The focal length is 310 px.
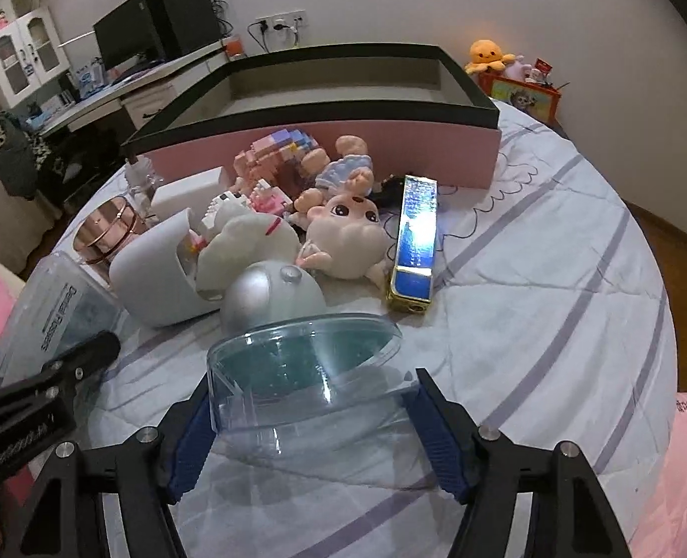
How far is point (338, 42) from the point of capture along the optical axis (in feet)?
3.493

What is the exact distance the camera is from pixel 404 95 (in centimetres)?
29.9

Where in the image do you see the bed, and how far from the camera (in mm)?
(545, 278), 144 mm

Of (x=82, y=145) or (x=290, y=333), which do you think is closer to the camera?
(x=290, y=333)

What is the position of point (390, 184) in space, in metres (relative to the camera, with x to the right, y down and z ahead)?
(0.030, -0.059, 0.185)

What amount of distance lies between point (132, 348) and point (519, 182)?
275mm

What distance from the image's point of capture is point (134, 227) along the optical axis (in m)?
0.145

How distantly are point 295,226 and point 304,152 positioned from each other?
4.4 centimetres

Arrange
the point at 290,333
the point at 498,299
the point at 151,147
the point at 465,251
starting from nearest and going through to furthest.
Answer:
the point at 290,333 → the point at 498,299 → the point at 465,251 → the point at 151,147

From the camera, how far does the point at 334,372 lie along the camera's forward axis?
0.086 metres

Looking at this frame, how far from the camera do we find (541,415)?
10.1cm

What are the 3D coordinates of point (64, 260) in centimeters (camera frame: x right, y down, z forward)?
(-12.7, -1.1, 9.8)

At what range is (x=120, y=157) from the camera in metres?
1.452

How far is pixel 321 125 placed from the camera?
0.564 ft

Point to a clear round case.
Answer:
(303, 378)

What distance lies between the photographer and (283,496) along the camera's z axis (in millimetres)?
94

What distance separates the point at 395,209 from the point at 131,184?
0.181m

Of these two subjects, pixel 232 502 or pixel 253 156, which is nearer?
pixel 232 502

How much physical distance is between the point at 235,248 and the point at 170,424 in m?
0.073
